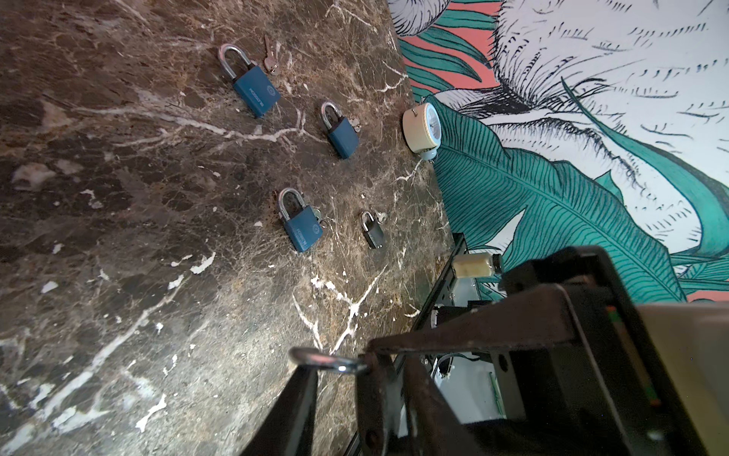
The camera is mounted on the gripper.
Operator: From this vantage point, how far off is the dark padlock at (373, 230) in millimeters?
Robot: 377 millimeters
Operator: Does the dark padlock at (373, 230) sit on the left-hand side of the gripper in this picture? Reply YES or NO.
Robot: NO
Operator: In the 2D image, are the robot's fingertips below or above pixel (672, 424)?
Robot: above
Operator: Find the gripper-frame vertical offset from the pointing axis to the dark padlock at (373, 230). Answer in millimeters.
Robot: down: 94 millimeters
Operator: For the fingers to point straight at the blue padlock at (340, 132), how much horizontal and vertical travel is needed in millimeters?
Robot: left: 18 millimeters, up: 32 millimeters
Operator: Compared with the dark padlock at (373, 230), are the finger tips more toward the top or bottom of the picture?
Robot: bottom
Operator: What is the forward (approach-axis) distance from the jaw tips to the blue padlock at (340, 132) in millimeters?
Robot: 294 millimeters
